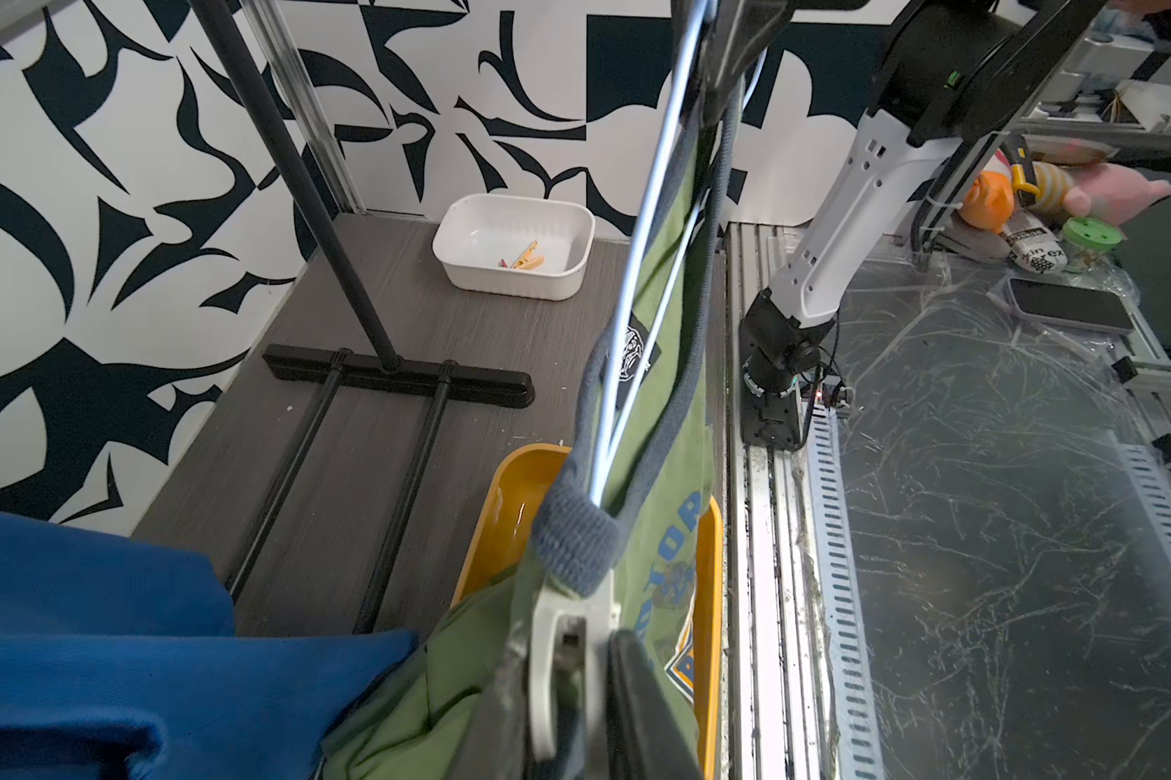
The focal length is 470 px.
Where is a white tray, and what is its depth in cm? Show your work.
Location: (490, 226)
Edge pixels: (435, 237), (587, 254)
Span in pixels = √((587 - 435)² + (254 - 237)²) = 153 px
Physical span ≈ 24.8 cm
Distance = focal length × physical span / span in pixels = 470 × 24.8 / 153 = 76.2 cm
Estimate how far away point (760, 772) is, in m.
0.43
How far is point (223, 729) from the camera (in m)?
0.26
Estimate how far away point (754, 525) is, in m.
0.55
